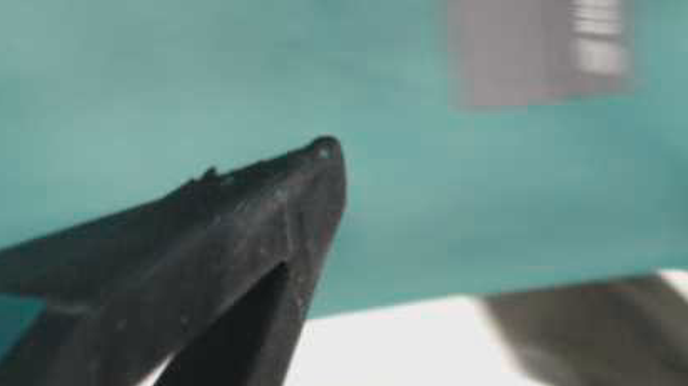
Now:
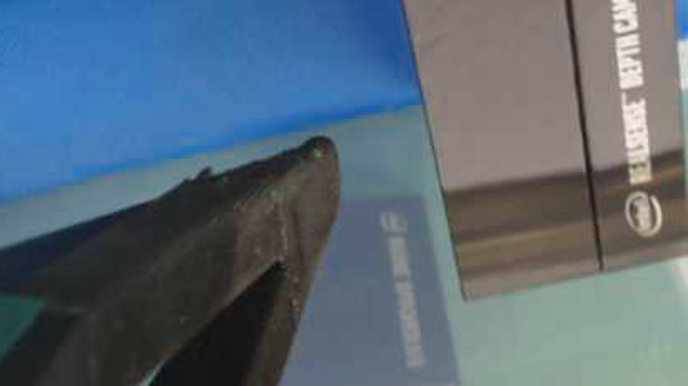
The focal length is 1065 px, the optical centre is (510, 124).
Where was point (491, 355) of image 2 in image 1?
out of view
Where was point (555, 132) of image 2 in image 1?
out of view
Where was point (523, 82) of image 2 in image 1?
out of view
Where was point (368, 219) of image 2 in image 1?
out of view
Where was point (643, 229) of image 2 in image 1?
out of view
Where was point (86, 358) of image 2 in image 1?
on the gripper
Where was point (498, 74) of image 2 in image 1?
out of view
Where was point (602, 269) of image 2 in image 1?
out of view
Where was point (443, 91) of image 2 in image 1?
out of view
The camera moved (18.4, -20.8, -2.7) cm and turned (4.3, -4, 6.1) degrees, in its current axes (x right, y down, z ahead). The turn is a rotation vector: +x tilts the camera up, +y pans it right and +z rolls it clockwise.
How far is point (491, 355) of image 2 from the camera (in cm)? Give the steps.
In image 1: out of view, so can't triangulate
Depth ≈ 24.1 cm
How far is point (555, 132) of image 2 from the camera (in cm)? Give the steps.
In image 1: out of view, so can't triangulate
Depth ≈ 21.5 cm
